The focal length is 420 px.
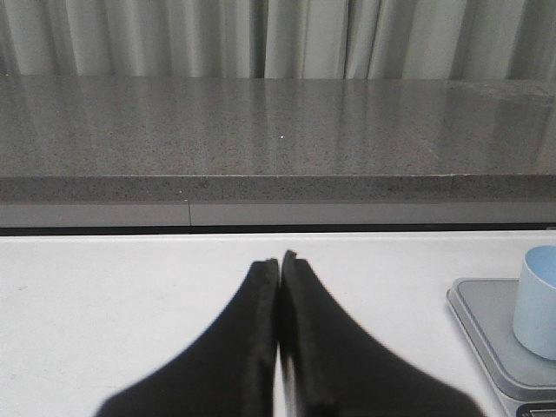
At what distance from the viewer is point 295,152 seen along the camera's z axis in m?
0.665

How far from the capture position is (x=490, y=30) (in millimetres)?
1172

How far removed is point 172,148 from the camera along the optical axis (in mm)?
668

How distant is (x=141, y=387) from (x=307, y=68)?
3.782 ft

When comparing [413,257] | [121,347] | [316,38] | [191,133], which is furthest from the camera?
[316,38]

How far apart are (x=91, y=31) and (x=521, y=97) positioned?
1067 millimetres

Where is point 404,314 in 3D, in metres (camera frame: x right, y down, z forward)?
(0.142, 0.142, 0.484)

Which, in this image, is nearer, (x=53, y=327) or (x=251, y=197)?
(x=53, y=327)

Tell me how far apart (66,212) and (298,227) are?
1.090ft

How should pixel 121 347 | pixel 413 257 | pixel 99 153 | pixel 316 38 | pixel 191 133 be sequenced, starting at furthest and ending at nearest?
pixel 316 38 > pixel 191 133 > pixel 99 153 > pixel 413 257 > pixel 121 347

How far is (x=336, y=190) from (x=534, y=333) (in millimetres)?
291

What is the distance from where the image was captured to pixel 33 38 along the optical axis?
110.0 centimetres

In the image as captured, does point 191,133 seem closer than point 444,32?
Yes

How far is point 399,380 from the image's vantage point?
6.3 cm

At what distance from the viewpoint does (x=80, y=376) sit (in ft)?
1.323

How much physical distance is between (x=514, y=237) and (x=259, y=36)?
0.784 metres

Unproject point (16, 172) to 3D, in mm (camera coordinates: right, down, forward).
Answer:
(-355, -23, 581)

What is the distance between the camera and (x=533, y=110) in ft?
2.948

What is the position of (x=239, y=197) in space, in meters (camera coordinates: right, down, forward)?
(-0.056, 0.012, 0.600)

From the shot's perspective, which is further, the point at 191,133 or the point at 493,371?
the point at 191,133

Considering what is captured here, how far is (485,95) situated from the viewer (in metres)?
1.016

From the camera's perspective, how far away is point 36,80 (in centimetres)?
107.2

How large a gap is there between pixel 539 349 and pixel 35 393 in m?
0.453
